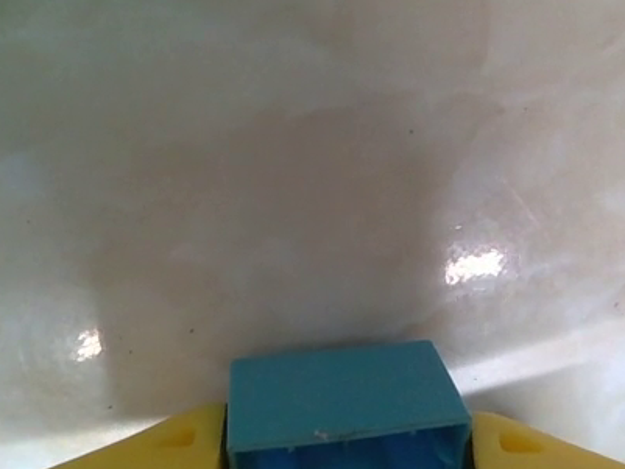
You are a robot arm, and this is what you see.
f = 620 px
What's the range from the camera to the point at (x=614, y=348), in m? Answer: About 0.109 m from the camera.
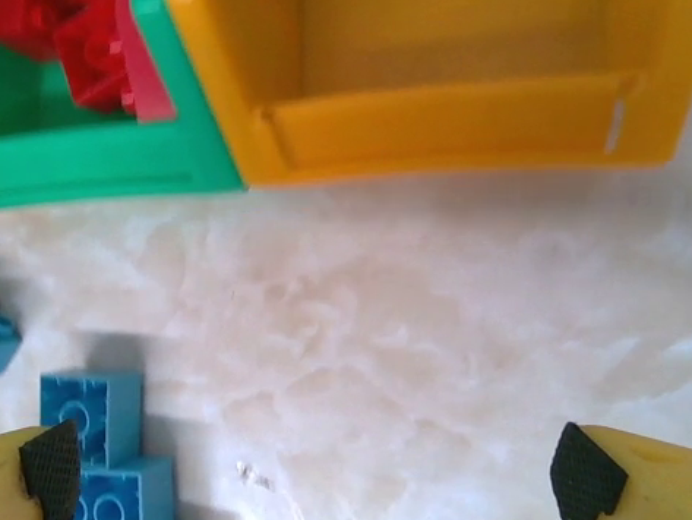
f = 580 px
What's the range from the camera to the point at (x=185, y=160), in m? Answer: About 0.178 m from the camera.
